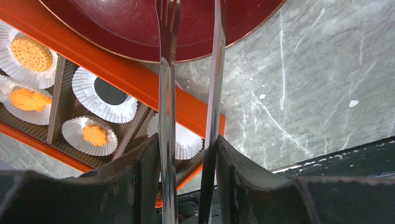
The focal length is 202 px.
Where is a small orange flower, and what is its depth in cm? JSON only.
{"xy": [94, 135], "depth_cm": 32.9}
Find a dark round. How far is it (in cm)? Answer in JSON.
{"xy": [111, 92], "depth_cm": 27.1}
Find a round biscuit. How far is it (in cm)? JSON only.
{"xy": [30, 53], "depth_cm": 26.1}
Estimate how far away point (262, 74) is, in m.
0.240
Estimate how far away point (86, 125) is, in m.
0.321
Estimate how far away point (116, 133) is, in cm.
31.9
